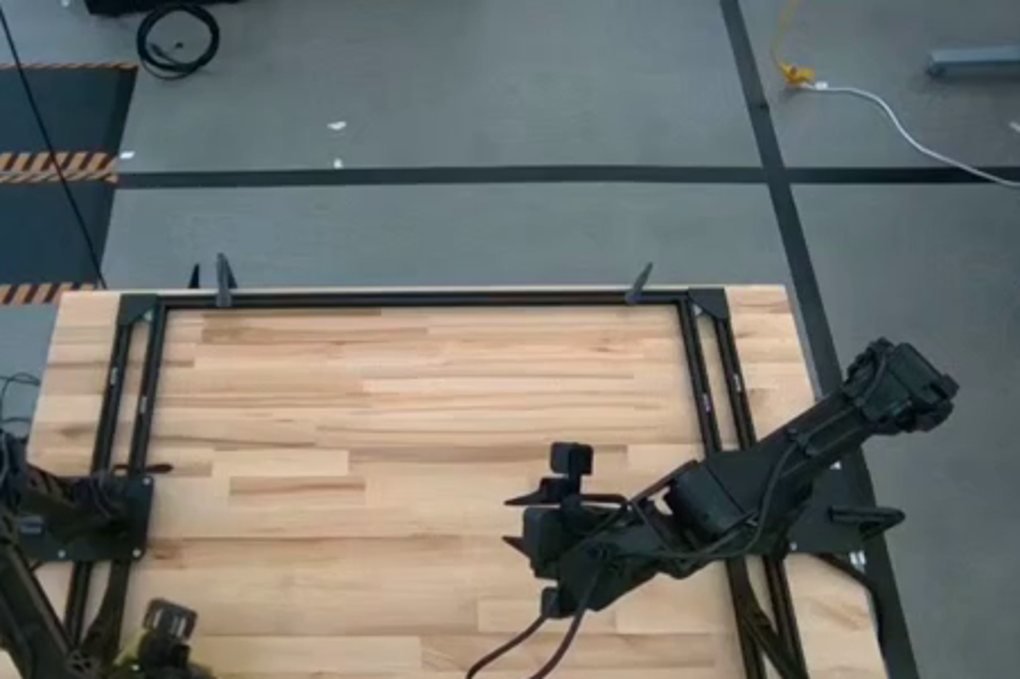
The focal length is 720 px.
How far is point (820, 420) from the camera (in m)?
0.63
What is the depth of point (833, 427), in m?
0.63
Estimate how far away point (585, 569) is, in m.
0.63
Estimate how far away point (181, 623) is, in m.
0.80
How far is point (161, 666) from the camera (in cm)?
80.2
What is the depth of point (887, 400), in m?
0.63
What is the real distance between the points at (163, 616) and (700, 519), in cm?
57.9
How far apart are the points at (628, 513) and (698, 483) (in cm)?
9.1
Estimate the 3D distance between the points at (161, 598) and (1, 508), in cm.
23.6
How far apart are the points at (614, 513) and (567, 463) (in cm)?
6.9
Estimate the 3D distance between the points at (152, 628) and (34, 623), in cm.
19.7
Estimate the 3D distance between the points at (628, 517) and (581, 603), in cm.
11.9
